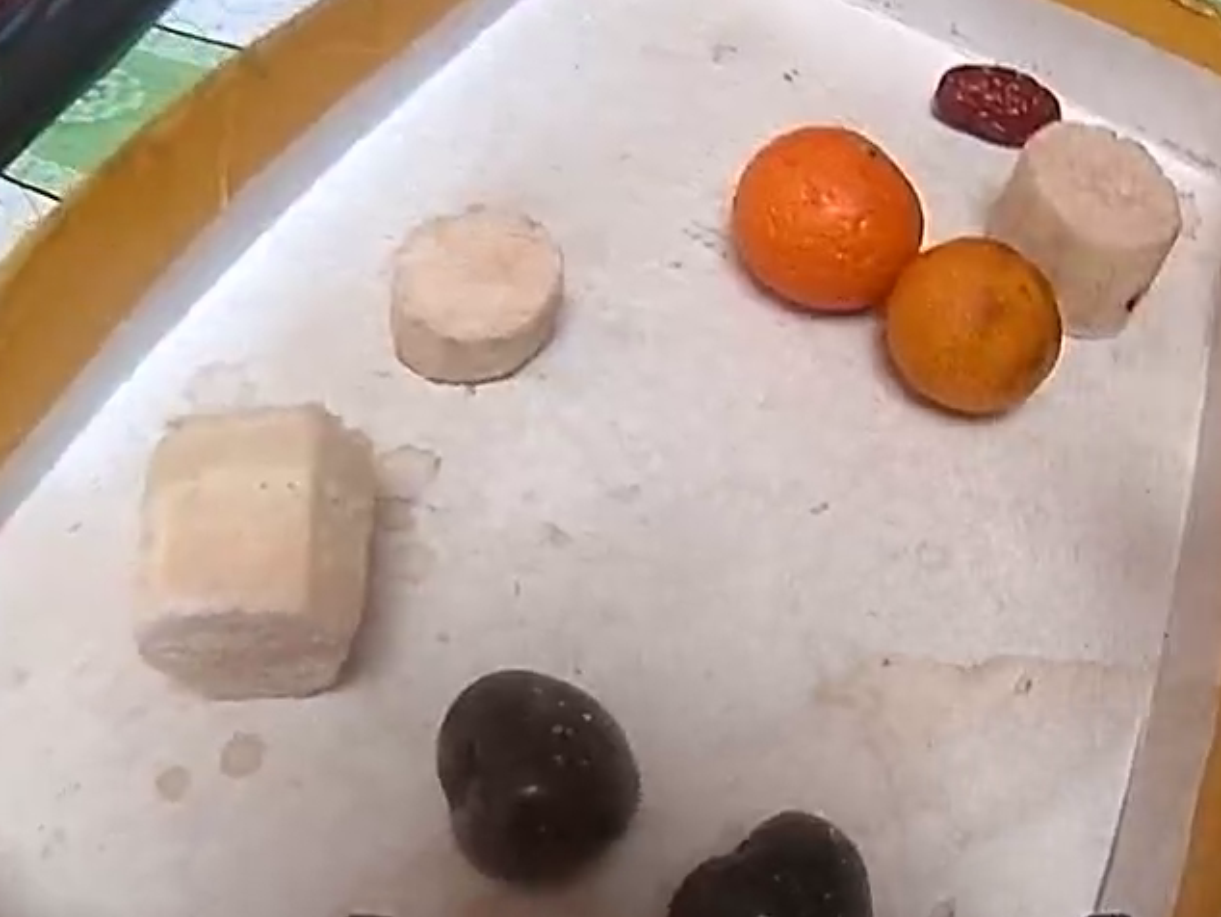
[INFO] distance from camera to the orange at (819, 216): 20.0 centimetres
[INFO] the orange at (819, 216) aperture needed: 3.4 centimetres
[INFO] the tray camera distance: 19.3 centimetres
